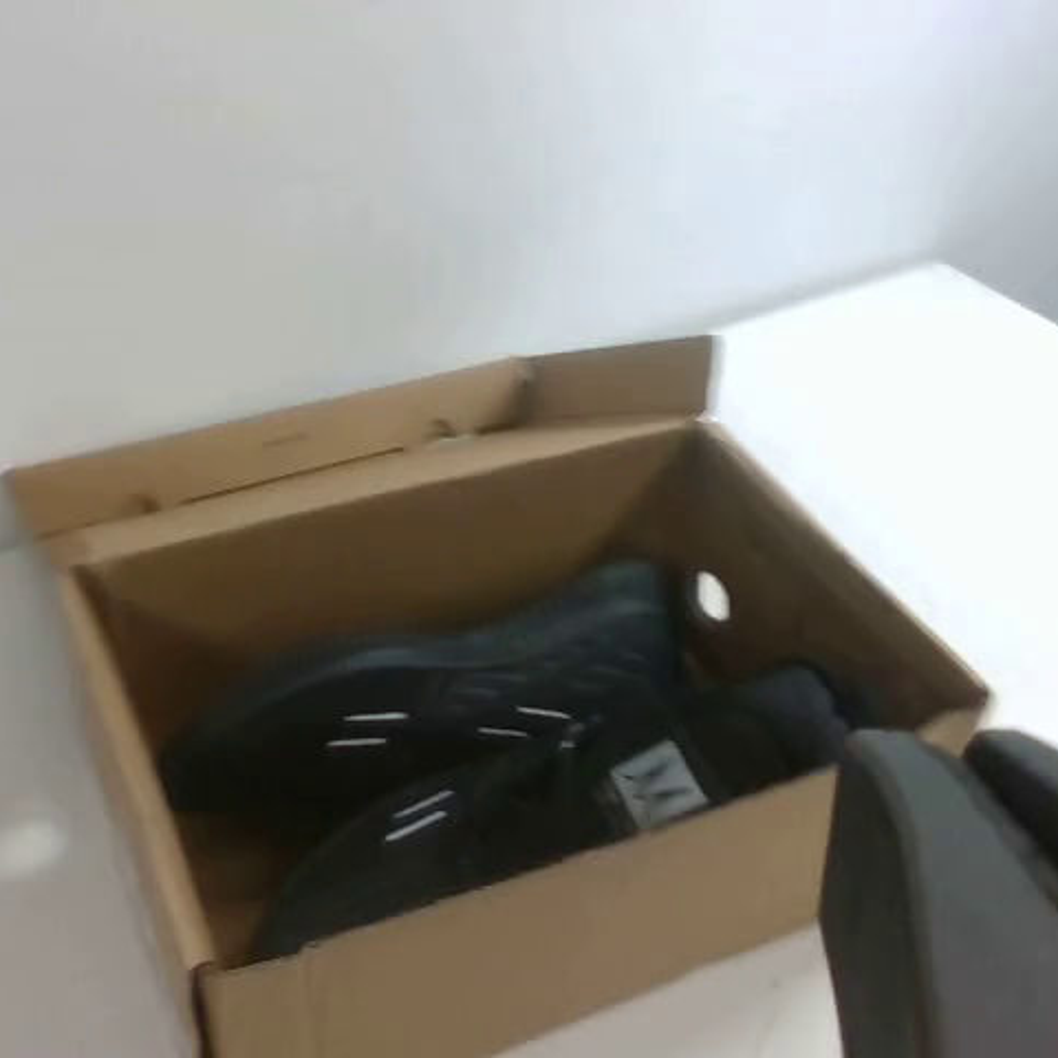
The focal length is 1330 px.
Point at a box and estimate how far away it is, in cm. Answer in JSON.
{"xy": [430, 501], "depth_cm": 61.6}
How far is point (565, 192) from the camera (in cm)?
80.3
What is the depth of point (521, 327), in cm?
85.9
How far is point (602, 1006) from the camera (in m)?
0.549
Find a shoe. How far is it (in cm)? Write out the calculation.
Position in the image: (583, 787)
Edges: (279, 897), (834, 695)
Size in pixels = √((834 − 279)² + (897 − 695)²) = 591 px
Real size ≈ 22.6 cm
Distance = focal length × real size ÷ size in pixels = 1330 × 22.6 ÷ 591 = 50.9 cm
